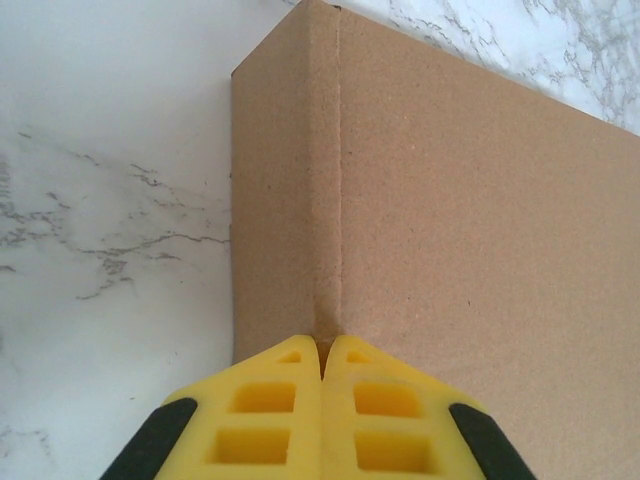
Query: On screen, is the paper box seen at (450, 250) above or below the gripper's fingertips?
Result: The paper box seen at (450, 250) appears above the gripper's fingertips in the picture.
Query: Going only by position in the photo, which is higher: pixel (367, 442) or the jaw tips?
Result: The jaw tips are higher in the photo.
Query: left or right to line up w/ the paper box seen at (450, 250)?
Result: With respect to the fingers, the paper box seen at (450, 250) is located on the right.
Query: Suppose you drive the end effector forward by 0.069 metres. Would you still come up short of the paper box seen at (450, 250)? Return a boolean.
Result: False
